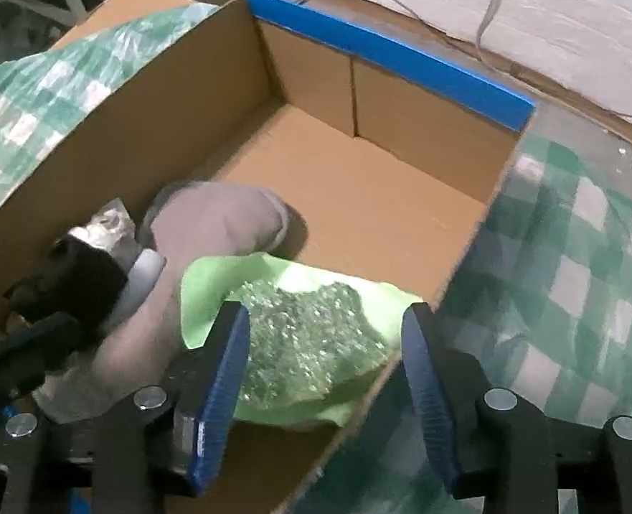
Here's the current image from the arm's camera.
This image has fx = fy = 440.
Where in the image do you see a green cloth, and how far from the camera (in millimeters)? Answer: <308, 343>, 199mm
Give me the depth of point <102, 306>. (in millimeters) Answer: Approximately 232mm.
